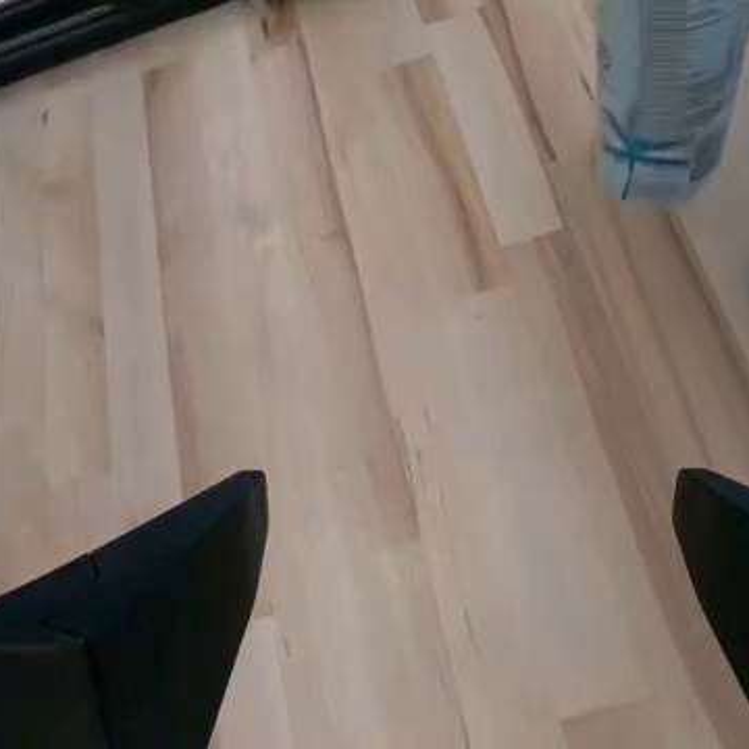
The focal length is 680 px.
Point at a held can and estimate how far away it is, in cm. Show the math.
Location: (668, 94)
Opposite edges: (598, 101), (733, 101)
Size in pixels = 733 - 598 = 135 px
Real size: about 5.5 cm
Distance from the camera = focal length * real size / size in pixels = 680 * 5.5 / 135 = 27.7 cm
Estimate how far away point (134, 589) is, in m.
0.067
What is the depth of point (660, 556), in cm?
35.1
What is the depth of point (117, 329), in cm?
47.0
